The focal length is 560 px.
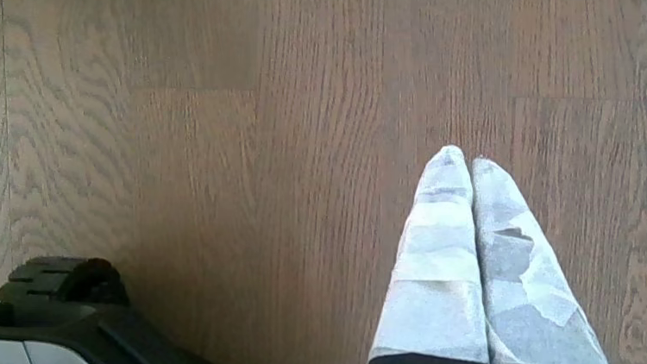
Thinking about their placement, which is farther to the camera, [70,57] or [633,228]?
[70,57]

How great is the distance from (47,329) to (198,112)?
24.9 cm

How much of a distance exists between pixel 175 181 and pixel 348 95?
0.193 m

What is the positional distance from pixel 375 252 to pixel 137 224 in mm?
241

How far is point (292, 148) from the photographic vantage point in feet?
1.843

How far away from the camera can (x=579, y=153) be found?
51.6 cm

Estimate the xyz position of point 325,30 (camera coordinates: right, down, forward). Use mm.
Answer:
(3, -146, 550)

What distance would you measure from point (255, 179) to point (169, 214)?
0.095 meters

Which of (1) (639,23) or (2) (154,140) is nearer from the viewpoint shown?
(1) (639,23)

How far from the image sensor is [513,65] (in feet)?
1.716

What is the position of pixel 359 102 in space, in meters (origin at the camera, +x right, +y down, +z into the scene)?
(0.036, -0.078, 0.549)

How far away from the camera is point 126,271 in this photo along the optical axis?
59.9 centimetres

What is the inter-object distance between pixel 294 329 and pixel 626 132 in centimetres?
38.7

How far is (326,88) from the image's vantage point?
0.553 m

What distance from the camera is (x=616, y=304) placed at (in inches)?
20.41

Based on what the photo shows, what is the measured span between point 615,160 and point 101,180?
0.512 metres

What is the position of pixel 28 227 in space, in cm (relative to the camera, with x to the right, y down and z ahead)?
(-29.5, 4.7, 61.2)

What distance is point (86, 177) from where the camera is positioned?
1.964ft

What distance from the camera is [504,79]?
525 millimetres

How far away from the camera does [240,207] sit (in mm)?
574
